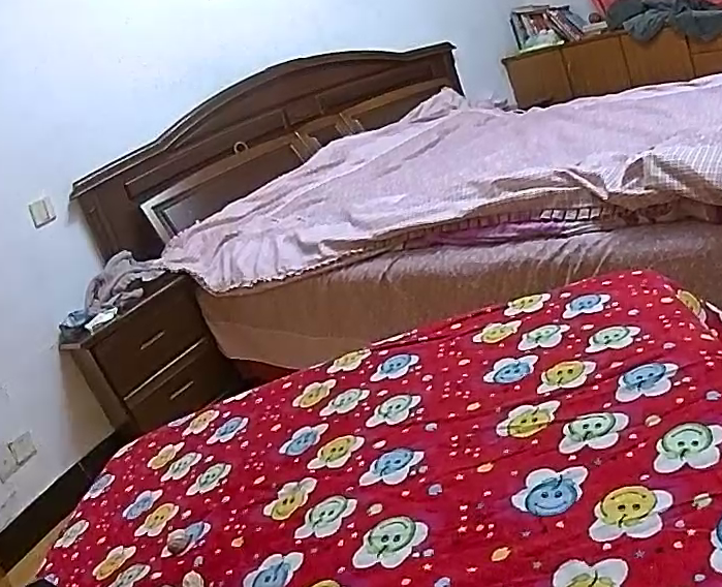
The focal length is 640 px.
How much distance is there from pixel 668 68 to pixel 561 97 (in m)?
0.703

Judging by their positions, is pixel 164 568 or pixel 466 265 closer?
pixel 164 568

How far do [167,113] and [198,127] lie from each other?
14.6cm

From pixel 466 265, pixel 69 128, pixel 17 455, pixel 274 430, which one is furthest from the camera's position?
pixel 69 128

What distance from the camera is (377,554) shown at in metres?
0.303

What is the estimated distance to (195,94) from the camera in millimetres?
2497

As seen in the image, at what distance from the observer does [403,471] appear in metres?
0.366

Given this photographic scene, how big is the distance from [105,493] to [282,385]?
0.202m

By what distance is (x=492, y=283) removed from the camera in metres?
1.135

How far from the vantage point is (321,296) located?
61.13 inches

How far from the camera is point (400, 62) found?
3.105 m

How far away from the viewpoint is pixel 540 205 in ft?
3.599

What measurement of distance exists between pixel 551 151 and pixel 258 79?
1.545 meters

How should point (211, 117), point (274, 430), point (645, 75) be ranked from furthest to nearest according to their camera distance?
point (645, 75), point (211, 117), point (274, 430)

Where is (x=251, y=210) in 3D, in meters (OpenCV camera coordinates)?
(-0.398, -0.305, 2.254)

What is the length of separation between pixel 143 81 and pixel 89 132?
0.987 feet

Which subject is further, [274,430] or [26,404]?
[26,404]

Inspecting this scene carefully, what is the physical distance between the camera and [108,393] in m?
1.965

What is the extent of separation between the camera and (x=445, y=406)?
41.9cm

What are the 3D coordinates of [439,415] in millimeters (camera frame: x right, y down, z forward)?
(52, 81, 411)

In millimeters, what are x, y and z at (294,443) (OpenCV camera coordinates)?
(-51, 108, 462)

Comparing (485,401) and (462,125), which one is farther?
(462,125)

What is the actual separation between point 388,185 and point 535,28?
93.37 inches
